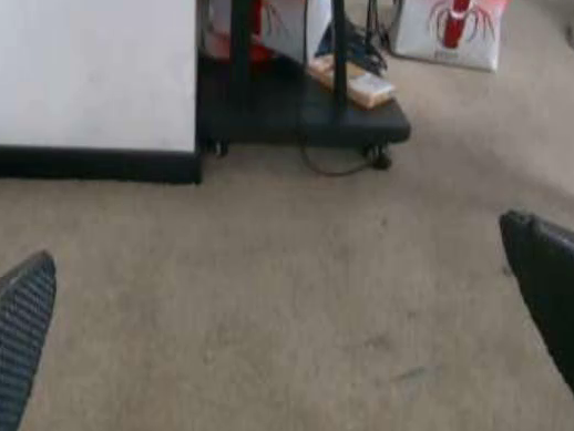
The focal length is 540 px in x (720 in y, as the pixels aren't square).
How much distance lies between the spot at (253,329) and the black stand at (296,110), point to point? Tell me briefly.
42.6 cm or so.
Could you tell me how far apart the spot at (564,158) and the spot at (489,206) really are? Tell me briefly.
Straight line: 29.8 cm.
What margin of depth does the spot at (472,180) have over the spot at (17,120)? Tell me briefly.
The spot at (472,180) is 22.0 cm farther back.
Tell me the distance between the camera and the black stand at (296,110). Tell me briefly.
Its depth is about 105.7 cm.
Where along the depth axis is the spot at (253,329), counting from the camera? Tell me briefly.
It's 73.4 cm away.
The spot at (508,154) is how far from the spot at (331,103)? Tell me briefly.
They're about 40.0 cm apart.
